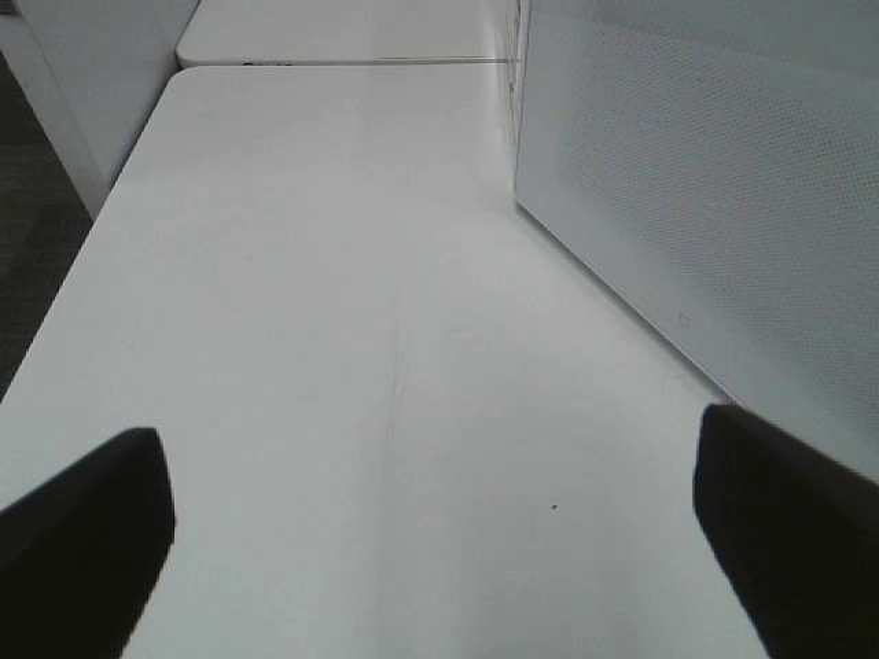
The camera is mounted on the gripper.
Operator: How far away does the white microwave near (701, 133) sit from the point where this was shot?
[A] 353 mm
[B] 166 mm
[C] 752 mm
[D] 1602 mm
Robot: A
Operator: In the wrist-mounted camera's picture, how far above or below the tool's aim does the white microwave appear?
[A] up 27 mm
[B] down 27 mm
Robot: A
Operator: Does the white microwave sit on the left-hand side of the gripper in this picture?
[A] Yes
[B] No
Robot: B
